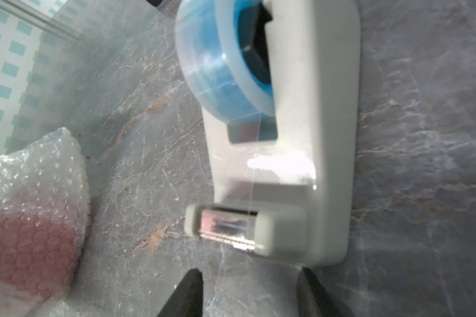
Distance from the fingertips to the bubble wrap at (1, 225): 0.198 meters.
